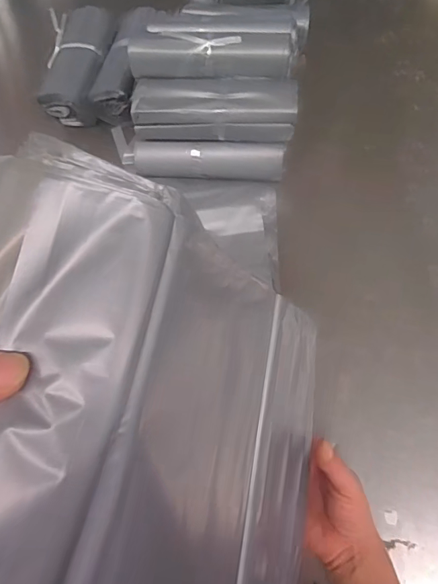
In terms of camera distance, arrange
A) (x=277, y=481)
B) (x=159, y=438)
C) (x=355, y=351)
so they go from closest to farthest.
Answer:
(x=159, y=438) → (x=277, y=481) → (x=355, y=351)

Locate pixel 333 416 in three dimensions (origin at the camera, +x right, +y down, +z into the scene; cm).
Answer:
(14.3, 15.1, 54.4)

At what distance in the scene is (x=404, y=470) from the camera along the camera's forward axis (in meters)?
0.503

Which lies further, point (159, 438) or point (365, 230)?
point (365, 230)

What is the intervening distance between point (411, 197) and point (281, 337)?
0.412 m

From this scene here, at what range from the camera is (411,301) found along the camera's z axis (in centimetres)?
56.8

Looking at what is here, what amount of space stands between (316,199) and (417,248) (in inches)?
6.46

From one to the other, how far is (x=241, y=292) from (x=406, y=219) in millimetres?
434

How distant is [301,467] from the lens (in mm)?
384

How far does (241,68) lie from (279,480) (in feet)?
1.710

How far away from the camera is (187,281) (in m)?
0.224

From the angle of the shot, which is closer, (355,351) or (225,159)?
(355,351)

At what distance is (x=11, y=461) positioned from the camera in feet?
0.591

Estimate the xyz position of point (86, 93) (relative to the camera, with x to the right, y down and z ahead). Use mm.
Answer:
(-226, -344, 728)

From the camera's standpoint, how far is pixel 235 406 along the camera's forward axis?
290 millimetres

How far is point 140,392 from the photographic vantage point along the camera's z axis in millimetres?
198

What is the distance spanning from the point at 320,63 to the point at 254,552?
0.748 metres

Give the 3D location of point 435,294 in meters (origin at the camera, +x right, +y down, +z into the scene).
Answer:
(0.293, 0.002, 0.571)

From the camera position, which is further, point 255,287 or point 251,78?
point 251,78

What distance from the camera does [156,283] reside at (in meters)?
0.202

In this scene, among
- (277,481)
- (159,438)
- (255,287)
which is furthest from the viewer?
(277,481)

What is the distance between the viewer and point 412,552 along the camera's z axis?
0.480 m

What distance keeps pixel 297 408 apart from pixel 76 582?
0.222 m
